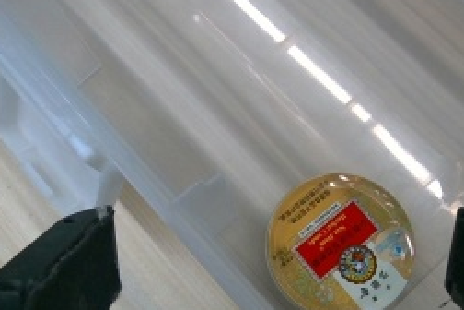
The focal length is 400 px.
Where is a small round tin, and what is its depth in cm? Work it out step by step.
Pixel: (339, 229)
Endpoints: (267, 247), (413, 247)
Size in pixels = 413 - 267 = 146 px
Real size ~ 6.8 cm
Distance from the camera = focal length * real size / size in pixels = 400 * 6.8 / 146 = 18.6 cm
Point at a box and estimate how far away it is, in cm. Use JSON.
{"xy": [210, 91], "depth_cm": 23.3}
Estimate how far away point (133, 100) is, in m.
0.234
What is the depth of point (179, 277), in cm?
21.6
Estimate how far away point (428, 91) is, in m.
0.229
